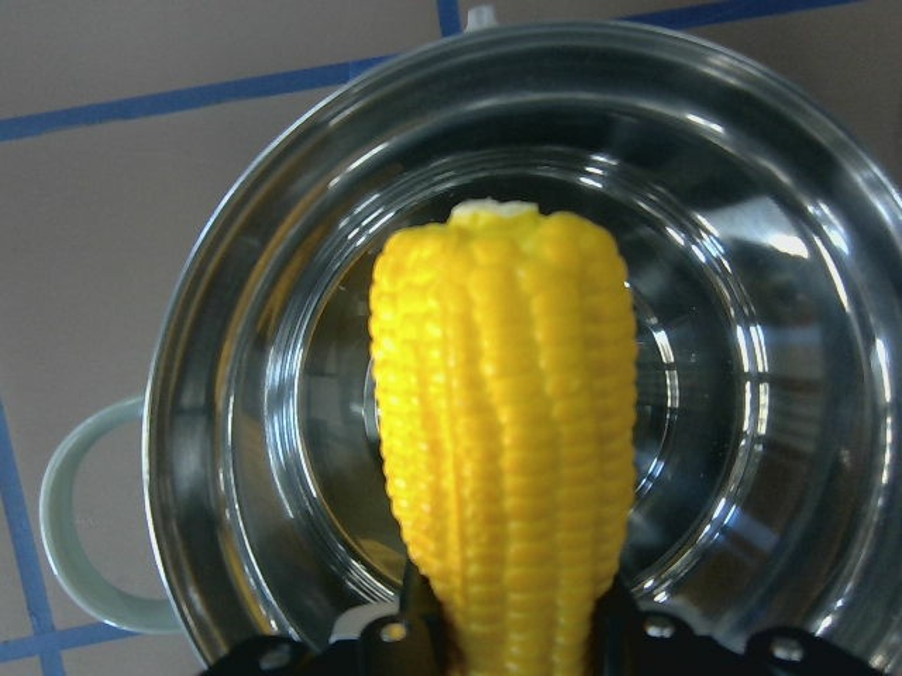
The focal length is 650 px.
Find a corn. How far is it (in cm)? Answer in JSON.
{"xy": [502, 324], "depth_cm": 11.0}
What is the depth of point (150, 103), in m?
0.30
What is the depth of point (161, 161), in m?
0.30
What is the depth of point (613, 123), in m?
0.21
